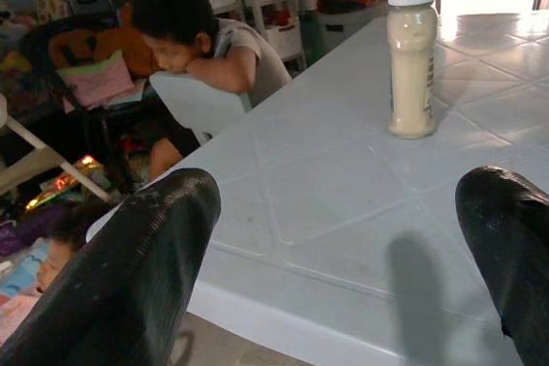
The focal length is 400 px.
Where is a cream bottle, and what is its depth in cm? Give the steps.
Pixel: (412, 56)
Edges: (390, 56), (433, 56)
Apparent span = 433 - 390 = 43 px
Real span ~ 3.5 cm
Distance from the camera = focal length * real span / apparent span = 400 * 3.5 / 43 = 32.6 cm
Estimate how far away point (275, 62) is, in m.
1.014
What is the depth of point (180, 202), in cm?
7.8
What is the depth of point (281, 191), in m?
0.326
